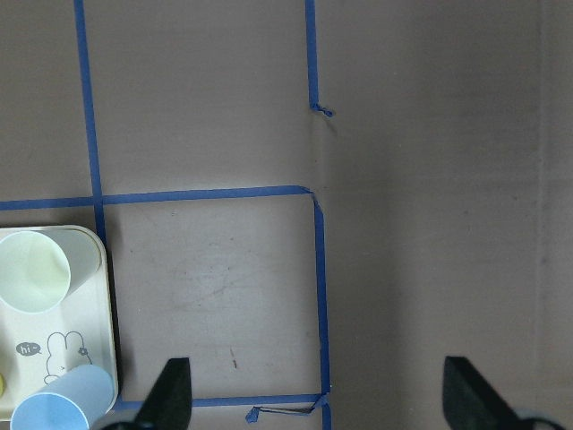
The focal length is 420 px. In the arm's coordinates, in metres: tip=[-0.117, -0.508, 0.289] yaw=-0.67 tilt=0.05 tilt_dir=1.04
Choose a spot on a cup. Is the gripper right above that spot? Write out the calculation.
Cup: pixel (47, 263)
Going straight down, the gripper lands at: (304, 251)
Offset right in the image ~ -0.286 m
Offset up in the image ~ -0.008 m
Image right, in the arm's axes = (cos(yaw), sin(yaw)) = (cos(-0.67), sin(-0.67)) = (0.784, -0.621)
Image up, in the arm's axes = (-sin(yaw), cos(yaw)) = (0.621, 0.784)
Move = offset right * image right + offset up * image up = -0.286 * (0.784, -0.621) + (-0.008) * (0.621, 0.784) = (-0.229, 0.171) m
New position = tip + move = (-0.117, -0.508) + (-0.229, 0.171) = (-0.346, -0.337) m
Distance to move = sqrt((-0.229)**2 + 0.171**2) = 0.286 m
Lined up (within 0.02 m)? 0.286 >= 0.02, so no
